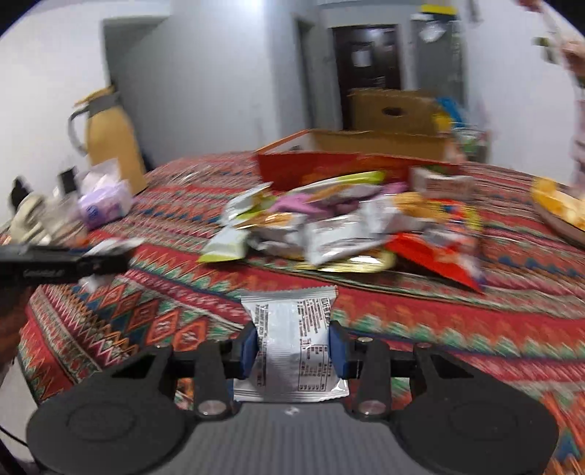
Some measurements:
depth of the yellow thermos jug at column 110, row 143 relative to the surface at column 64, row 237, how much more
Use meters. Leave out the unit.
0.167

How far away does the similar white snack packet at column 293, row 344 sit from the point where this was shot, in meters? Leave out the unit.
0.126

